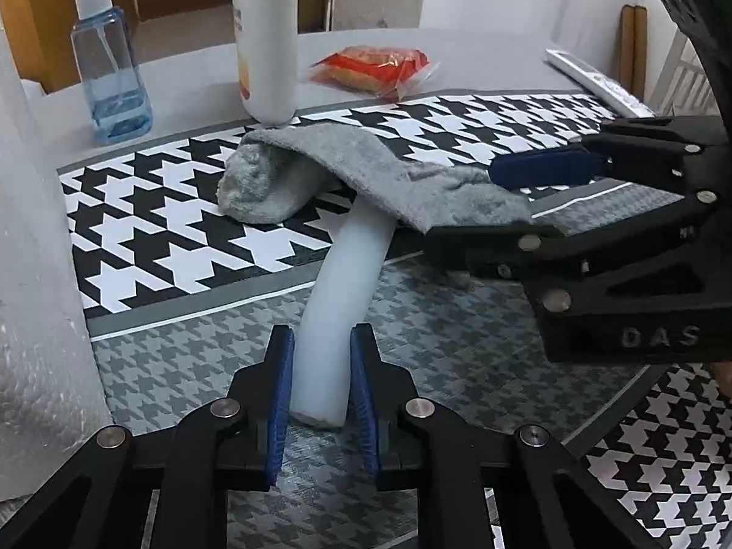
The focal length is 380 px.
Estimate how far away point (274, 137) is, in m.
0.166
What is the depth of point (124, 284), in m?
0.151
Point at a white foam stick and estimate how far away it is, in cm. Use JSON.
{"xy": [347, 278], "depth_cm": 14.3}
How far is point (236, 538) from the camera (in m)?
0.089
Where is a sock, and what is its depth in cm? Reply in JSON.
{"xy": [379, 174], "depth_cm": 16.5}
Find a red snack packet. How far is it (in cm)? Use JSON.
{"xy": [369, 61], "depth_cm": 25.8}
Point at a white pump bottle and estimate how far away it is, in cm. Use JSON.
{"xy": [265, 13], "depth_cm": 17.6}
